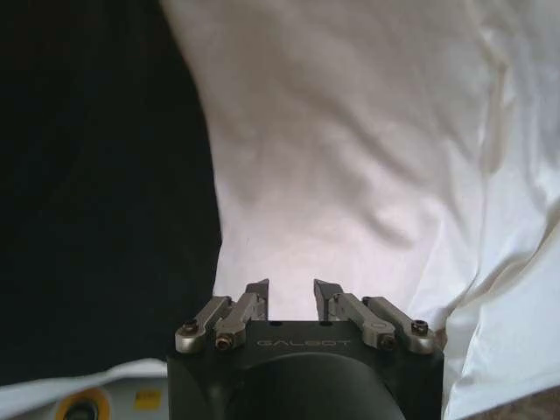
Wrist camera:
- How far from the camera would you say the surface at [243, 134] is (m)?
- 0.26 m
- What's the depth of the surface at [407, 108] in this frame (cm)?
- 29 cm
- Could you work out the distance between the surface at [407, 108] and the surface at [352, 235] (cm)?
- 12 cm
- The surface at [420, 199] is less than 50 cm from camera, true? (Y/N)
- Y
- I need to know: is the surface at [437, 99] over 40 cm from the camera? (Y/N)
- N
